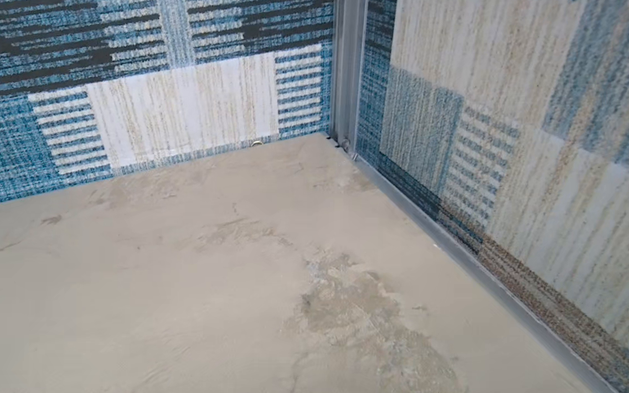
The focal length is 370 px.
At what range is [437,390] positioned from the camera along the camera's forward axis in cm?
25.5

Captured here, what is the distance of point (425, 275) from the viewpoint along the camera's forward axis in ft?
1.129

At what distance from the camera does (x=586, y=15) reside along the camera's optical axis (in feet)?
0.975

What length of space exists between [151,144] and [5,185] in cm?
20.5

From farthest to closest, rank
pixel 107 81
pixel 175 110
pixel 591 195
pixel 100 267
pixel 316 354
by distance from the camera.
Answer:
pixel 175 110 > pixel 107 81 > pixel 100 267 > pixel 591 195 > pixel 316 354

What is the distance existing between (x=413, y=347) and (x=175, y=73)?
1.395ft

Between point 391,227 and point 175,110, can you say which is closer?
point 391,227

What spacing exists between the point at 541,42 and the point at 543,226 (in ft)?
0.446

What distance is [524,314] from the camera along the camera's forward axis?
316mm

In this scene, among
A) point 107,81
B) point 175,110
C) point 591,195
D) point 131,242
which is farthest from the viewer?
point 175,110

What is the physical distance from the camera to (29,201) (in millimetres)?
423

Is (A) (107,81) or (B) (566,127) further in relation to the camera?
(A) (107,81)

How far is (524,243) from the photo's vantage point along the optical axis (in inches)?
14.53

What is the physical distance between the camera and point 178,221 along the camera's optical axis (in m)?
0.396

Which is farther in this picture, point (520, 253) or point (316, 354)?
point (520, 253)

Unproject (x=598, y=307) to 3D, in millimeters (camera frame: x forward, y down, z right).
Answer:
(317, 81, 210)

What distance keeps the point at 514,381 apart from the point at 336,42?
1.463 ft

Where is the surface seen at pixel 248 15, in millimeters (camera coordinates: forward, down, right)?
(508, -220, -91)

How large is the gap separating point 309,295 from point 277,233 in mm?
86

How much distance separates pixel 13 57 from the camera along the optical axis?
0.408 meters

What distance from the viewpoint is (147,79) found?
1.591 feet

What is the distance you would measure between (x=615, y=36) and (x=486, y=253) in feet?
0.649

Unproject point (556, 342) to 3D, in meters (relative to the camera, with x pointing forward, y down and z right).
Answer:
(0.297, 0.102, 0.172)
